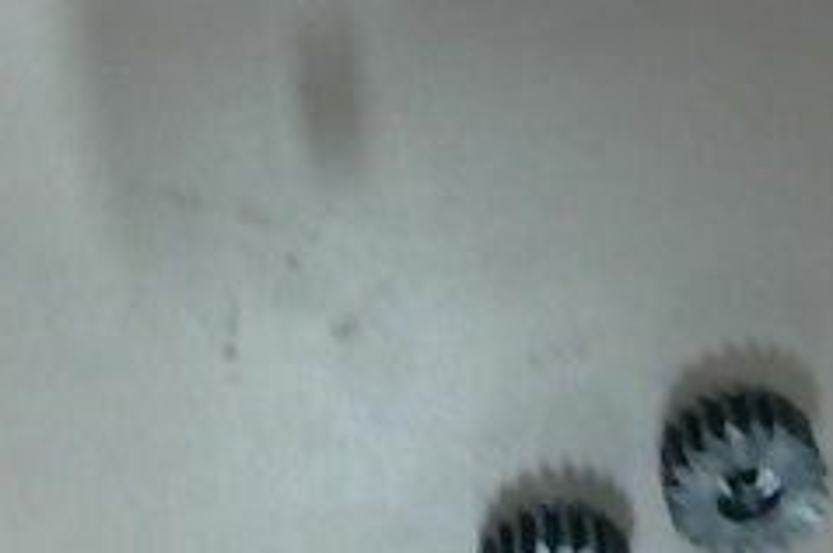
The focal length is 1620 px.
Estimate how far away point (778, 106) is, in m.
0.210
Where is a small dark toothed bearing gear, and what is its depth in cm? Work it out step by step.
Position in the image: (743, 467)
Opposite edges: (665, 491), (821, 452)
Span in the image = √((821 − 665)² + (491 − 452)²) = 161 px
Actual span ≈ 2.2 cm
Depth = focal length × actual span / span in the image = 1620 × 2.2 / 161 = 22.1 cm
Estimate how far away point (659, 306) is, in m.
0.221
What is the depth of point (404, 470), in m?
0.227
